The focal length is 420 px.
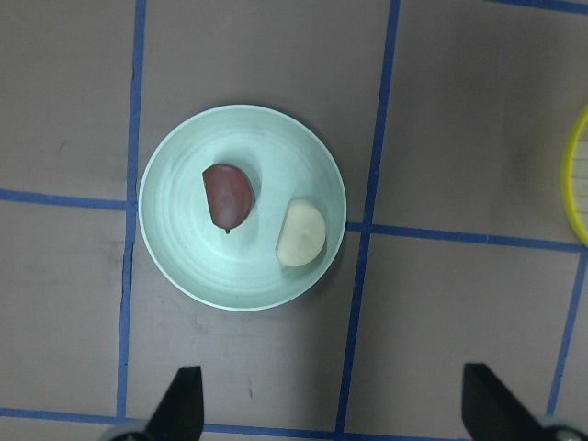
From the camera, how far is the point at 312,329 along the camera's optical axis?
46.1cm

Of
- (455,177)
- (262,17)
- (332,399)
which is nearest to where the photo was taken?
(262,17)

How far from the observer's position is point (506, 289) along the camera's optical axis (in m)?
0.463

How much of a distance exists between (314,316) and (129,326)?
0.198 m

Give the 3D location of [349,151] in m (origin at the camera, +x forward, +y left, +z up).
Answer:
(0.433, -0.053, 0.070)

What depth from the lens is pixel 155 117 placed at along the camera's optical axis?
16.53 inches

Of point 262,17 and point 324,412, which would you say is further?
point 324,412

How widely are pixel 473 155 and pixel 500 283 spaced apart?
0.468 ft

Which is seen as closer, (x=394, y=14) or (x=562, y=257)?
(x=394, y=14)

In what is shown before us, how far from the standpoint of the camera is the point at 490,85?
42.9cm

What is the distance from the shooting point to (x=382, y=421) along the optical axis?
48.1 cm

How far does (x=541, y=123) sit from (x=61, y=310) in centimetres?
53.7

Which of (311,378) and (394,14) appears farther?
(311,378)

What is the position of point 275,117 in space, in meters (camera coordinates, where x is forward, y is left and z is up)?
(0.403, 0.022, 0.097)

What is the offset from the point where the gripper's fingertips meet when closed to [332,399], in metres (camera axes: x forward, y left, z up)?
(0.314, -0.026, -0.142)

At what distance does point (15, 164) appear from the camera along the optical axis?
42.1cm

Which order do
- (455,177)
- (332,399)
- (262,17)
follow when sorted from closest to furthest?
(262,17) → (455,177) → (332,399)

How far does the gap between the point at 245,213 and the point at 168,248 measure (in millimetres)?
92

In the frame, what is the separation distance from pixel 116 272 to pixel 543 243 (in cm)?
45.5

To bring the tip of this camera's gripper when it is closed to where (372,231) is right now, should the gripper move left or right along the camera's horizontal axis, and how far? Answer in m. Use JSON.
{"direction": "right", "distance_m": 0.067}

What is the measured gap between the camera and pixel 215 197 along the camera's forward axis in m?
0.394

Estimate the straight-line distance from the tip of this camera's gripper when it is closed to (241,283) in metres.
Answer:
0.291

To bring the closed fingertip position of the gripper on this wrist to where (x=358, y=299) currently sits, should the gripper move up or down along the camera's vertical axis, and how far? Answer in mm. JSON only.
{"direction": "down", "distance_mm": 28}

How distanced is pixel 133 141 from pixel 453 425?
0.468m

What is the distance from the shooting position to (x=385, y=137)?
0.432 m

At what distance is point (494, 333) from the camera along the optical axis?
1.544ft

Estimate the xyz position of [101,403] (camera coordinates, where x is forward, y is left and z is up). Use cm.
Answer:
(46.4, 21.5, -20.2)
